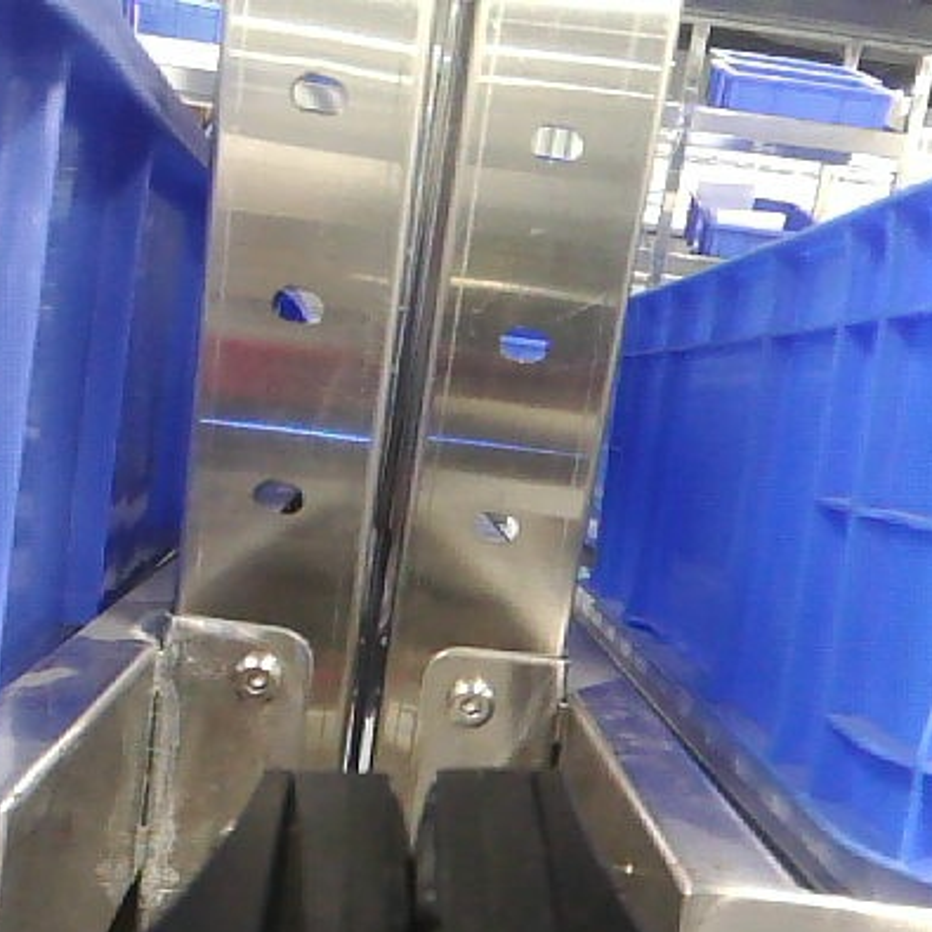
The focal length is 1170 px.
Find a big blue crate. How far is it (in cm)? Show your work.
Pixel: (885, 508)
Edges: (882, 204), (882, 860)
Size in the image = 860 − 204 = 656 px
True size ≈ 16.5 cm
Depth = focal length × true size ÷ size in the image = 1170 × 16.5 ÷ 656 = 29.4 cm
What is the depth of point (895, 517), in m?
0.290
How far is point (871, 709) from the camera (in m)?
0.297
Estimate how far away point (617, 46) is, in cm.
28.7
